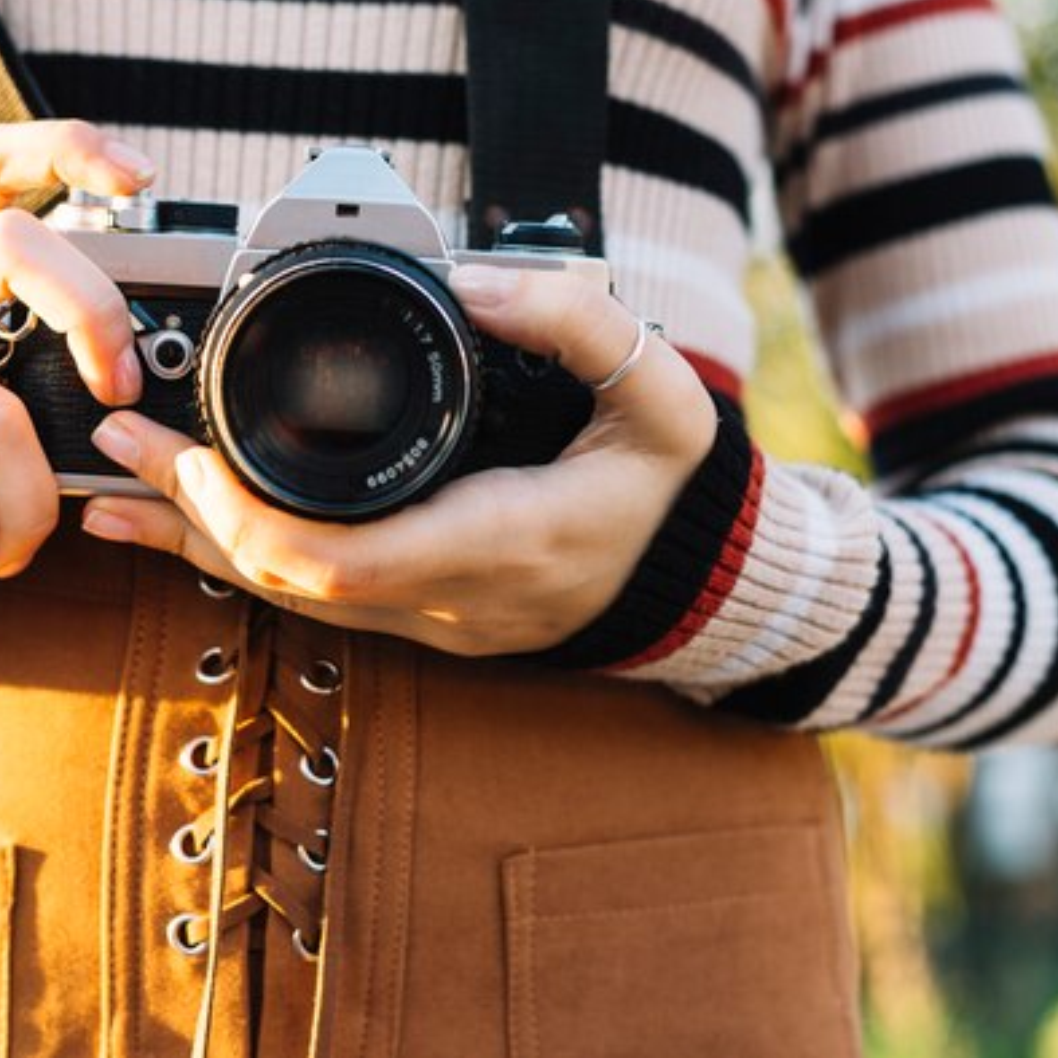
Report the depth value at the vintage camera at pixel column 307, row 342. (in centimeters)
~60.4 cm
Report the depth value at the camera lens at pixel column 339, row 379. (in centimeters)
~60.9 cm
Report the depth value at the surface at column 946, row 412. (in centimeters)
~77.6 cm
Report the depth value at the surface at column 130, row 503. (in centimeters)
~60.8 cm
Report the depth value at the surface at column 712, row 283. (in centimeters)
~71.0 cm
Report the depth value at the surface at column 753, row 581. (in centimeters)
~63.3 cm
